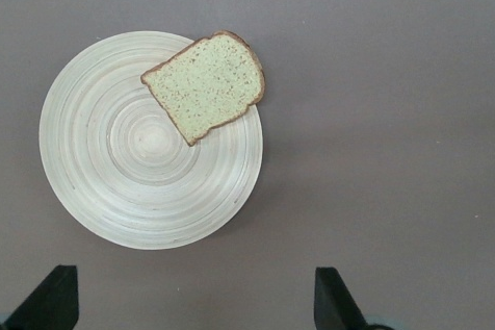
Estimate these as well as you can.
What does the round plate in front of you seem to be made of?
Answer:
It seems to be made of pale wood or bamboo.
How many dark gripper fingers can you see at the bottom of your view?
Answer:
Two
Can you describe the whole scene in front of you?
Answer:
A round, pale plate with fine concentric rings sits on a plain grey-brown surface. A slice of bread with a brown crust lies on its upper right part, slightly over the rim. The dark tips of your gripper show along the bottom edge, and the right side of the surface is mostly empty.
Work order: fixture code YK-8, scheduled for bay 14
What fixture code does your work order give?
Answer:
YK-8
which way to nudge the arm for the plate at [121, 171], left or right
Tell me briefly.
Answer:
From the hand's current position, the plate at [121, 171] is to the left.
